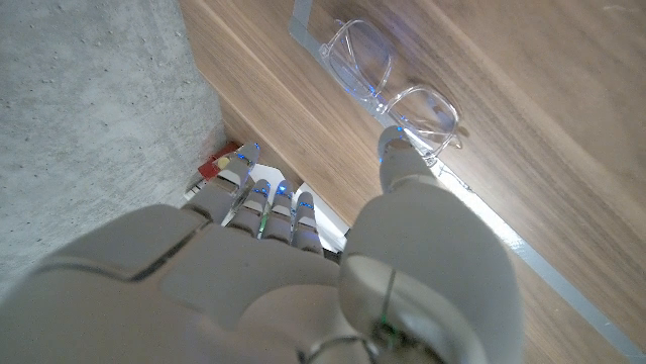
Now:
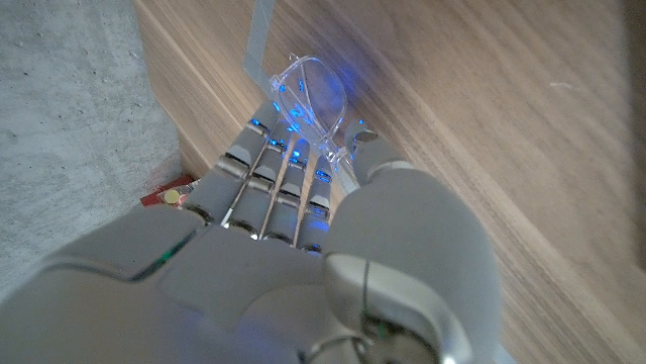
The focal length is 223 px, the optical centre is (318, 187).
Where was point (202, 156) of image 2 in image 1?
[248, 121]
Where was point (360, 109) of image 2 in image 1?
[408, 57]
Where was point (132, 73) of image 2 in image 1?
[179, 52]
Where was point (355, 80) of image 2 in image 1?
[403, 30]
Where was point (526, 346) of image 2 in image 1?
[565, 254]
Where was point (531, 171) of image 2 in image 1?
[579, 95]
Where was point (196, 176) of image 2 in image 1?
[239, 142]
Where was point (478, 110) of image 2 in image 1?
[528, 43]
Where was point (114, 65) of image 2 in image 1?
[165, 48]
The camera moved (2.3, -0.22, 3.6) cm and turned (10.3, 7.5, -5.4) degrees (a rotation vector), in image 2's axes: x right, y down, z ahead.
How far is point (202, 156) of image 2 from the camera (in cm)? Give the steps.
In image 1: (248, 121)
Lens distortion: small
With the camera's turn undone = (248, 121) rotated by (-10.3, -7.5, 5.4) degrees = (223, 153)
Parallax in x = 223 - 202 = 21 px
Pixels from centre = 223 - 318 = -95 px
Depth = (focal length * move right - pixels from centre * move ahead) / parallax = (223 * 2.3 - (-95) * 3.6) / 21 = (512.9 - (-342)) / 21 = 854.9 / 21 = 40.7 cm
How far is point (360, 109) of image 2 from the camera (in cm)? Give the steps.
In image 1: (408, 57)
Lens distortion: small, but non-square pixels can throw off triangulation
Estimated depth: about 16.3 cm
